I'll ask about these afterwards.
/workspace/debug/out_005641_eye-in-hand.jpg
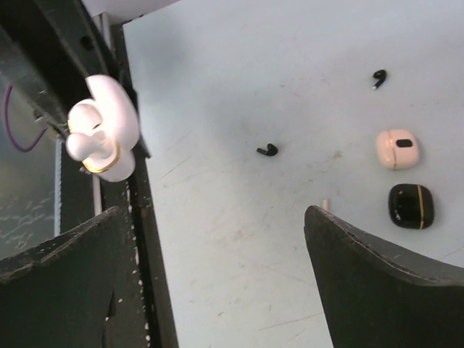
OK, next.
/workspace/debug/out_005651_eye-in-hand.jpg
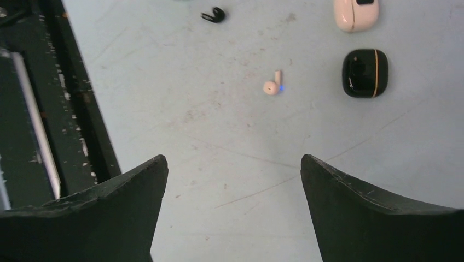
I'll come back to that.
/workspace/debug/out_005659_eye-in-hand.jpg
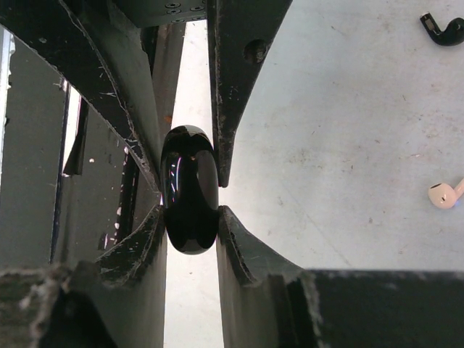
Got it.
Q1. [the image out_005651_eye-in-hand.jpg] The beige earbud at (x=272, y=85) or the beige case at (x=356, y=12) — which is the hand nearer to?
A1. beige earbud

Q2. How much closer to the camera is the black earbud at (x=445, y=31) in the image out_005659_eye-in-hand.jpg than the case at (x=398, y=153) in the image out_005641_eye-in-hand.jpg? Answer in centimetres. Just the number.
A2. 16.5

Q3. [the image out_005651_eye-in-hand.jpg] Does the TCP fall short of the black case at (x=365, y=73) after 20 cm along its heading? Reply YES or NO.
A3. NO

